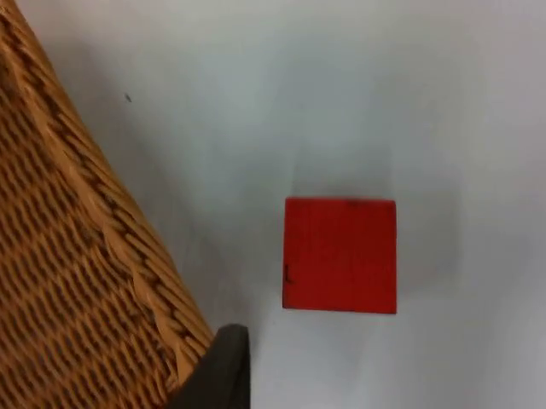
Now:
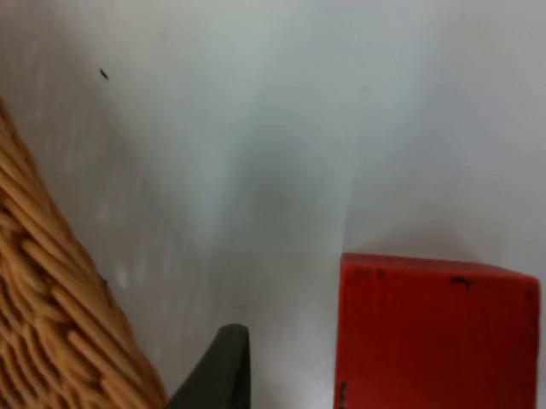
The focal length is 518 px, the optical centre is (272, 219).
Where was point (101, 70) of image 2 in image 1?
[126, 95]
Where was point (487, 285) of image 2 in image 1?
[366, 206]
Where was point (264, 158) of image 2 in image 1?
[237, 151]
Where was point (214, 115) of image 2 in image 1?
[204, 124]
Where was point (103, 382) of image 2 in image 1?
[148, 262]
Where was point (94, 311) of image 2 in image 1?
[142, 223]
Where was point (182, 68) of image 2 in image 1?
[183, 94]
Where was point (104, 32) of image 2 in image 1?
[129, 72]
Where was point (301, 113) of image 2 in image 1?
[261, 122]
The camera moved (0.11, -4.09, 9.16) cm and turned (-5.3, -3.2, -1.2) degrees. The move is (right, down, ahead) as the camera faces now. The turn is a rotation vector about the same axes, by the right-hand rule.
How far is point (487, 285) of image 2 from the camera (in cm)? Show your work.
Match in image 1: (366, 206)
Lens distortion: small
Corrected for the turn = (366, 206) rotated by (5.3, 3.2, 1.2) degrees = (398, 160)
Disparity in y = 160 − 285 = -125 px
Pixels from centre = 160 − 219 = -59 px
Depth = (focal length × move down − pixels from centre × move ahead) / disparity = (518 × (-4.09) − (-59) × 9.16) / (-125) = (-2118.62 − (-540.44)) / (-125) = -1578.18 / (-125) = 12.6 cm
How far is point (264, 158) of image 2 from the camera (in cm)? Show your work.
Match in image 1: (237, 151)
Lens distortion: small
Corrected for the turn = (237, 151) rotated by (5.3, 3.2, 1.2) degrees = (268, 101)
Disparity in y = 101 − 158 = -57 px
Pixels from centre = 101 − 219 = -118 px
Depth = (focal length × move down − pixels from centre × move ahead) / disparity = (518 × (-4.09) − (-118) × 9.16) / (-57) = (-2118.62 − (-1080.88)) / (-57) = -1037.74 / (-57) = 18.2 cm
